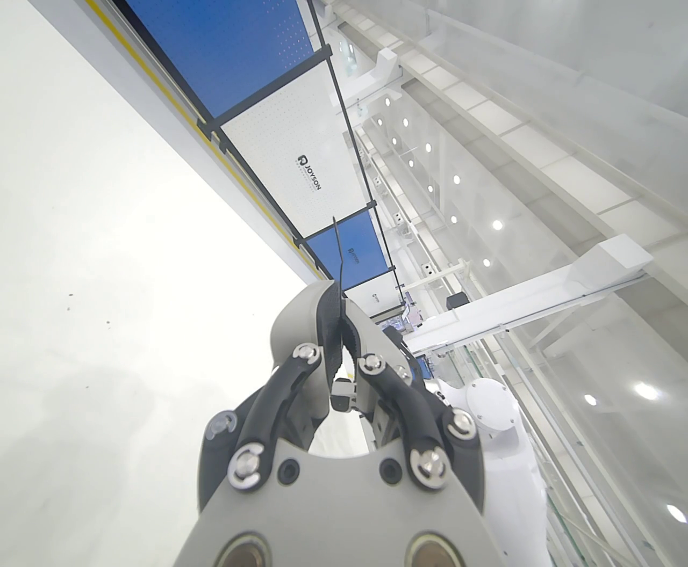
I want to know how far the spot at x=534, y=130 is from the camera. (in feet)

13.8

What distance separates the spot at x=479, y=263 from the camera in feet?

20.4

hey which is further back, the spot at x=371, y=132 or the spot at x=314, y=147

spot at x=371, y=132

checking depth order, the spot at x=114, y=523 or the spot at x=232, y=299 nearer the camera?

spot at x=114, y=523

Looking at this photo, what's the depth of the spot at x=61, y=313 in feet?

0.5

